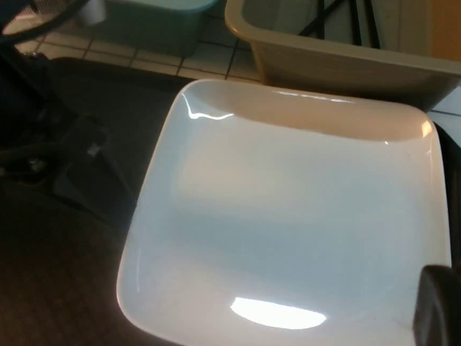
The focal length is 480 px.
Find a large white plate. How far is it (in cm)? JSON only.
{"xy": [287, 215], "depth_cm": 39.1}
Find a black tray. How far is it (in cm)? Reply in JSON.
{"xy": [32, 283], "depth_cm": 34.9}
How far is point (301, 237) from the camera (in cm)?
38.1
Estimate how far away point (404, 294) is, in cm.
36.1
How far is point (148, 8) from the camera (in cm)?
39.4
